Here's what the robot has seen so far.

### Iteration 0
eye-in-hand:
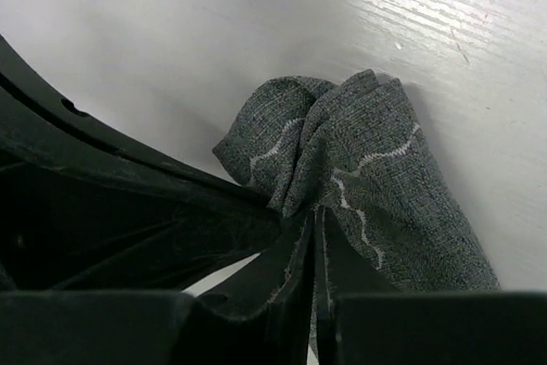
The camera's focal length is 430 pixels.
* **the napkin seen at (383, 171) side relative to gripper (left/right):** right

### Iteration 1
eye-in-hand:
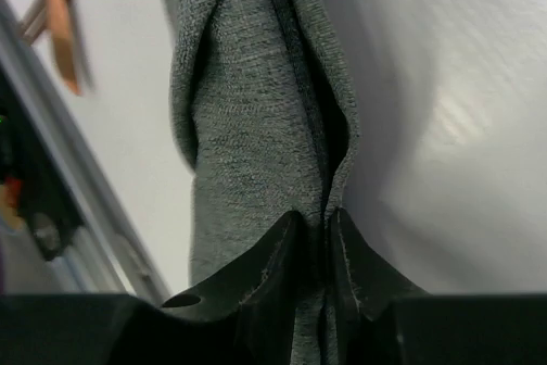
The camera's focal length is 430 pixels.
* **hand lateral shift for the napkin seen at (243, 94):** left: 2.3 cm
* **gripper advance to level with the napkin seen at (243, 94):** 2.7 cm
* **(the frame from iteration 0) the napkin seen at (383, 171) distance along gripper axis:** 1.3 cm

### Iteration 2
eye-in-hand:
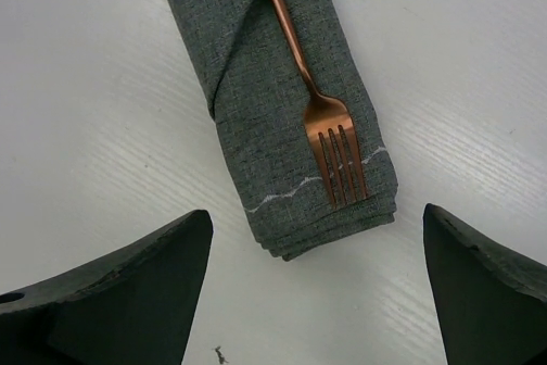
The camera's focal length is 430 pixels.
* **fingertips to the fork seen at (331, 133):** 9.8 cm
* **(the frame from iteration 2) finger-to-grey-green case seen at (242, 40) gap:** 13.0 cm
